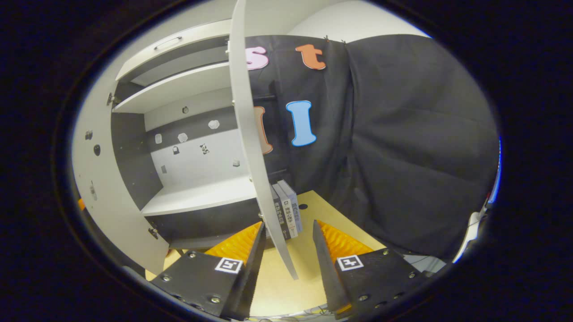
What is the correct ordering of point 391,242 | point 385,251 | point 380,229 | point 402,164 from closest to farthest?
point 385,251, point 402,164, point 391,242, point 380,229

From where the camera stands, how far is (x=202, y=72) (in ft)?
0.83

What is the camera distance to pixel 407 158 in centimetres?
50.6

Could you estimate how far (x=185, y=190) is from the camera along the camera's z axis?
45.7 cm

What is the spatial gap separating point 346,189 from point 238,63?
1.07 metres

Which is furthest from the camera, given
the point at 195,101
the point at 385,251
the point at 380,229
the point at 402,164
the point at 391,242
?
the point at 380,229

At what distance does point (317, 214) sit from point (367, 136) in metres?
0.56

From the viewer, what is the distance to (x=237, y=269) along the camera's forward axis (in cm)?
5.6

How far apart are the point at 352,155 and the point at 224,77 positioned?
849 mm

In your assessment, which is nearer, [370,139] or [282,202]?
[282,202]

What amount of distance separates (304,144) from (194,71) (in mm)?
665

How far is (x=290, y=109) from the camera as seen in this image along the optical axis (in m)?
0.70

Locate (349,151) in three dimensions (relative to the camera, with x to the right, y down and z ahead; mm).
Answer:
(403, -94, 868)

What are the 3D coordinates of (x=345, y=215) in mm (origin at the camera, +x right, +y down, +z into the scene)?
(501, 502, 1096)

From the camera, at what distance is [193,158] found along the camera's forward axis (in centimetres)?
49.9

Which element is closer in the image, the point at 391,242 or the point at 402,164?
the point at 402,164

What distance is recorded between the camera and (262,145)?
28.08 inches

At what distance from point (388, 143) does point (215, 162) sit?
2.683ft

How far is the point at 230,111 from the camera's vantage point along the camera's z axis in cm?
50.1

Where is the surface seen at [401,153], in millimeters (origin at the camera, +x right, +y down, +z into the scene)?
(551, -60, 528)

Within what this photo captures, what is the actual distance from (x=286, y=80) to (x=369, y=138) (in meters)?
0.58

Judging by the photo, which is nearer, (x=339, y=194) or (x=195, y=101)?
(x=195, y=101)

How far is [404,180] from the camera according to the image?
0.54 metres
